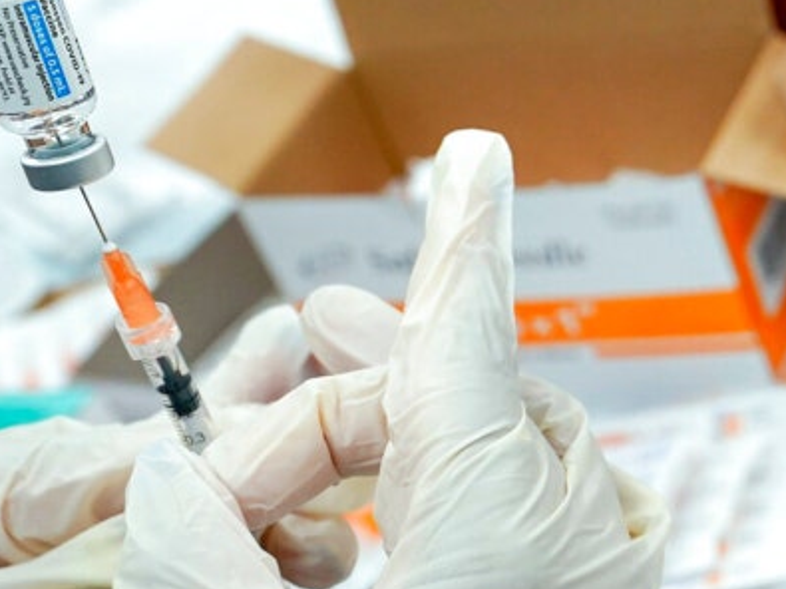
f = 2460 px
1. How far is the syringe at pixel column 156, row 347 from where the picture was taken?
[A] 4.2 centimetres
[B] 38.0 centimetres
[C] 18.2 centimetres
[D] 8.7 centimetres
B
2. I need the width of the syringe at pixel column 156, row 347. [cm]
0.8 centimetres
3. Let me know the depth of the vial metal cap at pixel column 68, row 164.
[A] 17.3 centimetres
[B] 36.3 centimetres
B
